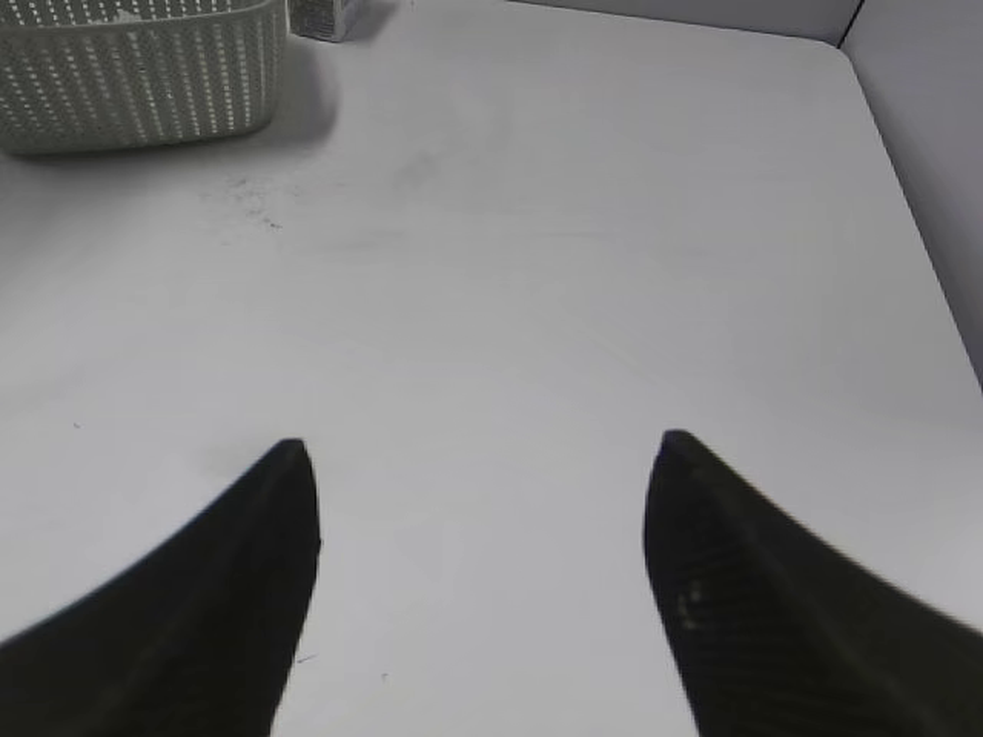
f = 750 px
**How should the TCP move vertically in its camera image, up or down, to point straight at the basket at (x=97, y=72)?
A: down
B: up**
B: up

**The basket at (x=97, y=72): still ahead of the fingertips after they advance 0.16 m in the direction they face?
A: Yes
B: No**
A: Yes

**how far is the basket at (x=97, y=72) off the gripper centerline, left or right?
A: 0.20 m left
B: 0.20 m right**
A: 0.20 m left

